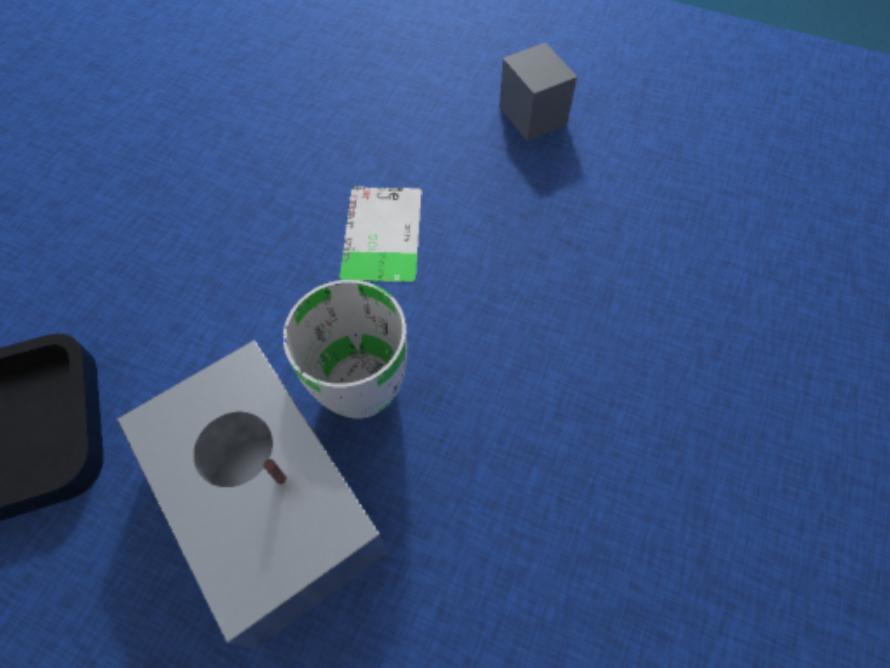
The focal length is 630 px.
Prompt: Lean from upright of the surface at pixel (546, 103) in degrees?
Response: Around 0°.

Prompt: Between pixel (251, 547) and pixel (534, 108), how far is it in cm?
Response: Around 37 centimeters.

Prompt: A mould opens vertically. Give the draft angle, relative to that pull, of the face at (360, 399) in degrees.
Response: Around 3°.

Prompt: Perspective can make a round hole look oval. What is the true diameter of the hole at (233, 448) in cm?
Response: Around 4 centimeters.

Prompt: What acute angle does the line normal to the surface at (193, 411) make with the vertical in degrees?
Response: Around 0°.

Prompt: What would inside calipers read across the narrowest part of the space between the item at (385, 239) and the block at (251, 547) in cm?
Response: Around 8 centimeters.

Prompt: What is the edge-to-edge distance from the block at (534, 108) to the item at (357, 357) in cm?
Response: Around 22 centimeters.

